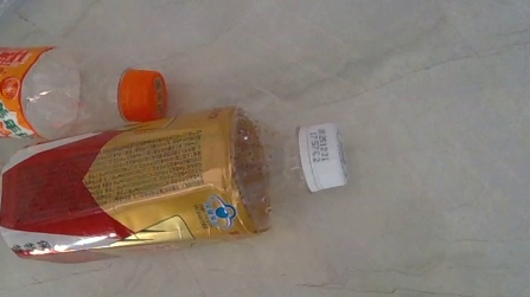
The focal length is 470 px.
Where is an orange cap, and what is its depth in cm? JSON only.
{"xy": [142, 92], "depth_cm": 26.2}
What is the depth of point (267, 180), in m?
0.248
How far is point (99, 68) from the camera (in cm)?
31.3
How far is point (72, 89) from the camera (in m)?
0.270
